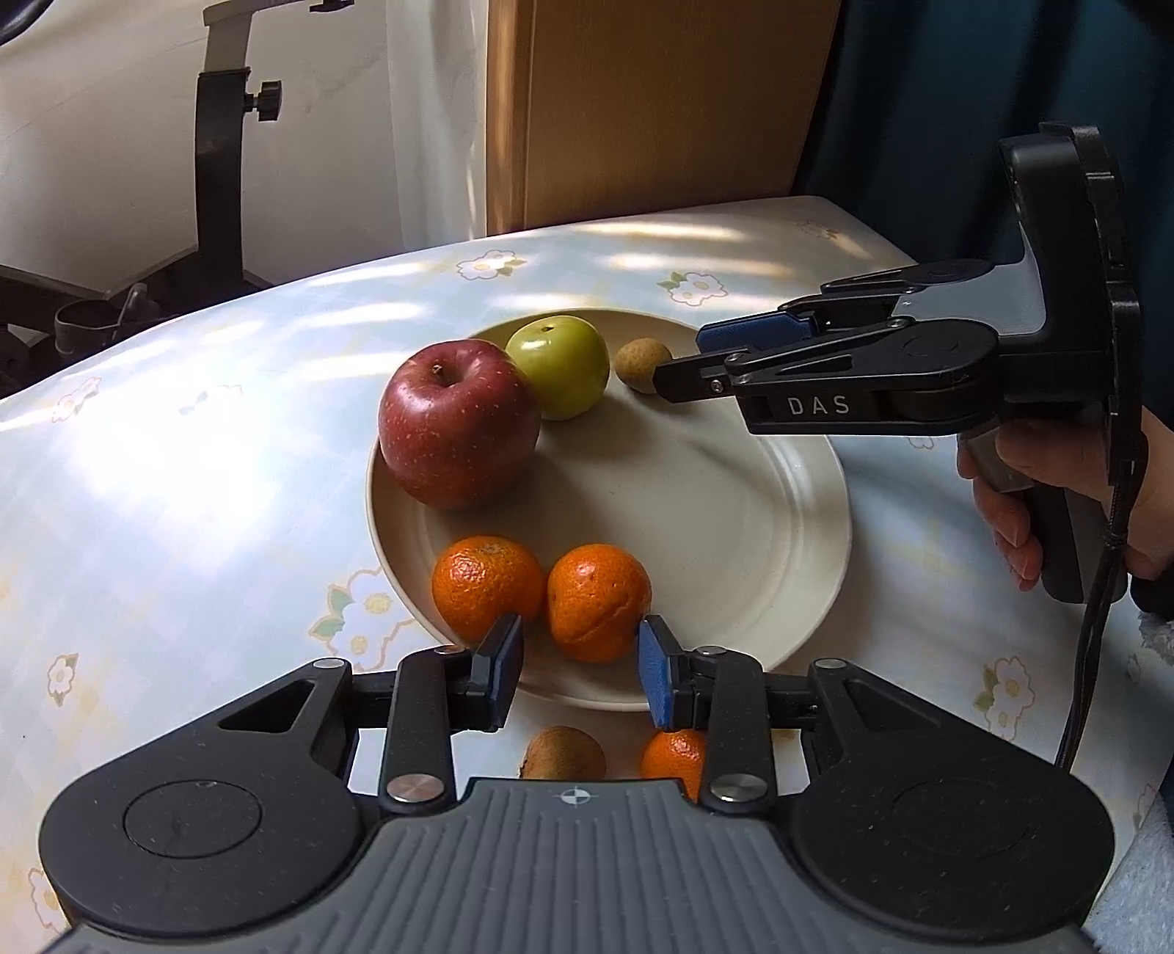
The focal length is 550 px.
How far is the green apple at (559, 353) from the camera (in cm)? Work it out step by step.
Physical span ~ 4.6 cm
Endpoints: (540, 318), (589, 408)
Span in pixels = sqrt((589 - 540)**2 + (408 - 318)**2) = 102 px
Depth = focal length * physical span / span in pixels = 550 * 4.6 / 102 = 24.8 cm
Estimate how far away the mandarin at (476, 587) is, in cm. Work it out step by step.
Physical span ~ 3.7 cm
Endpoints: (435, 603), (539, 564)
Span in pixels = sqrt((539 - 435)**2 + (603 - 564)**2) = 111 px
Depth = focal length * physical span / span in pixels = 550 * 3.7 / 111 = 18.3 cm
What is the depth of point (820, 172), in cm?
49.2
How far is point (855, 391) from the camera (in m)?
0.14
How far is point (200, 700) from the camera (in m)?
0.17
